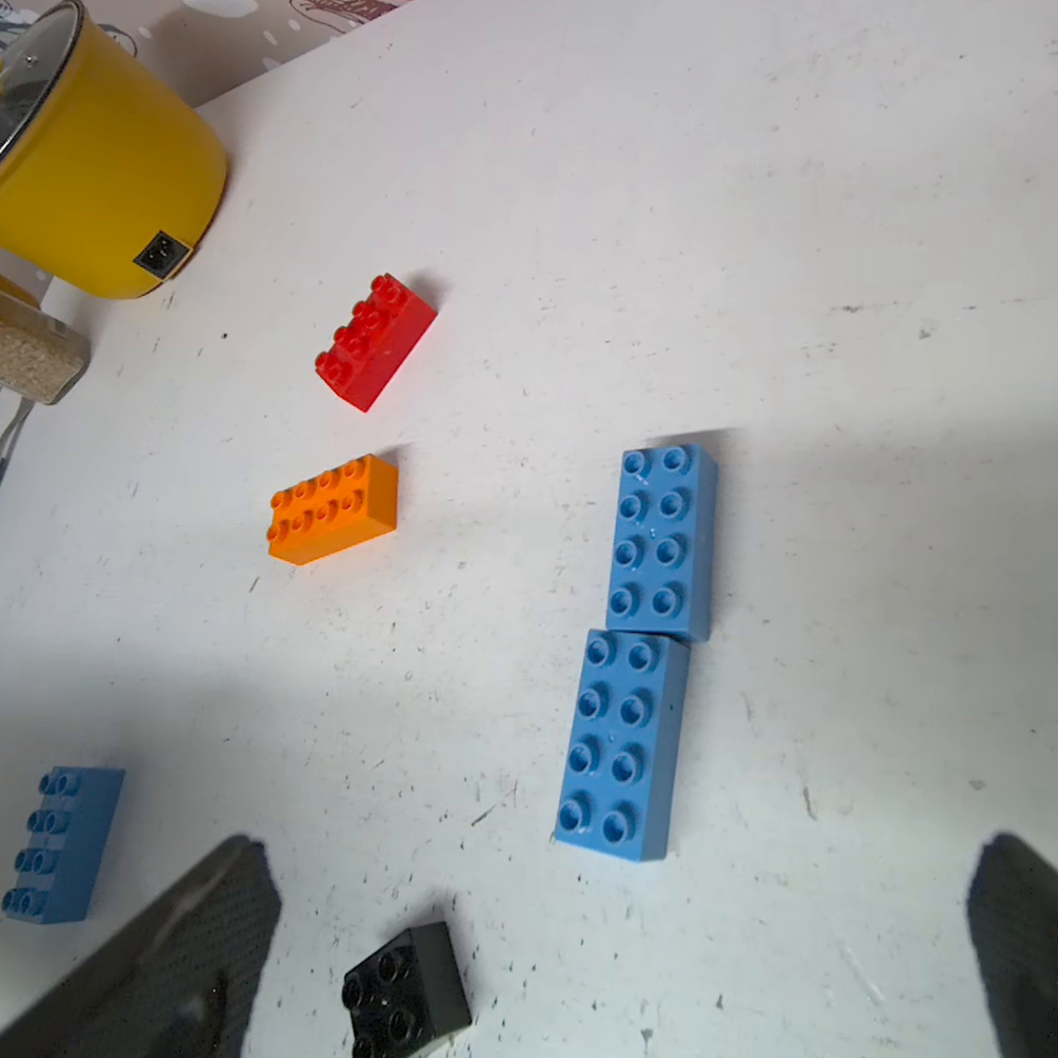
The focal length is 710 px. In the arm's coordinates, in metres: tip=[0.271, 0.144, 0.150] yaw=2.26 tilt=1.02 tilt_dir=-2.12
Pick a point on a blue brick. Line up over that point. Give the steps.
Blue brick: pixel (81, 794)
Spot straight below the gripper: (852, 868)
Error right in the picture ≈ -0.361 m
Error up in the picture ≈ 0.027 m
Picture right, in the arm's axes = (cos(yaw), sin(yaw)) = (cos(2.26), sin(2.26)) = (-0.636, 0.772)
Picture up, in the arm's axes = (-sin(yaw), cos(yaw)) = (-0.772, -0.636)
Move = error right * picture right + error up * picture up = -0.361 * (-0.636, 0.772) + 0.027 * (-0.772, -0.636) = (0.209, -0.296) m
New position = tip + move = (0.271, 0.144) + (0.209, -0.296) = (0.480, -0.152) m
Distance to move = sqrt(0.209^2 + (-0.296)^2) = 0.362 m
Already lined up (within 0.02 m)? 0.362 >= 0.02, so no
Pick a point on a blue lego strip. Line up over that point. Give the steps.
Blue lego strip: pixel (663, 543)
Spot straight below the gripper: (852, 868)
Error right in the picture ≈ -0.044 m
Error up in the picture ≈ 0.092 m
Picture right, in the arm's axes = (cos(yaw), sin(yaw)) = (cos(2.26), sin(2.26)) = (-0.636, 0.772)
Picture up, in the arm's axes = (-sin(yaw), cos(yaw)) = (-0.772, -0.636)
Move = error right * picture right + error up * picture up = -0.044 * (-0.636, 0.772) + 0.092 * (-0.772, -0.636) = (-0.043, -0.092) m
New position = tip + move = (0.271, 0.144) + (-0.043, -0.092) = (0.228, 0.052) m
Distance to move = sqrt((-0.043)^2 + (-0.092)^2) = 0.102 m
Already lined up (within 0.02 m)? 0.102 >= 0.02, so no
